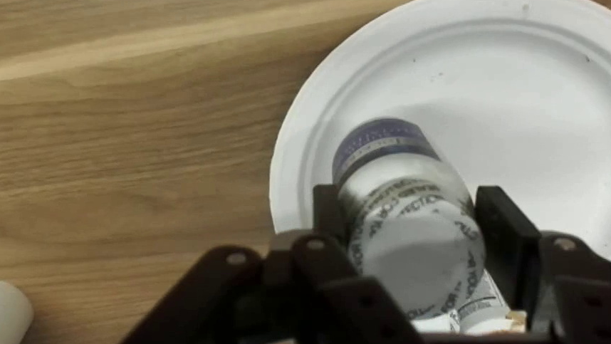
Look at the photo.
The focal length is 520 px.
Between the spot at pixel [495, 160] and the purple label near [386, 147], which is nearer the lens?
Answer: That would be the purple label near [386, 147].
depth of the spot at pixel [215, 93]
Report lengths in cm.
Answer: The depth is 28.1 cm.
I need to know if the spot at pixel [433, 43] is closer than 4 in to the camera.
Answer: No.
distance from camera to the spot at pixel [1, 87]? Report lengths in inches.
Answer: Roughly 11.3 in from the viewpoint.
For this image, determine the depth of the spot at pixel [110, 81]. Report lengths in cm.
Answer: Close to 28.2 cm.
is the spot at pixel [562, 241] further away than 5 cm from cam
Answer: Yes.
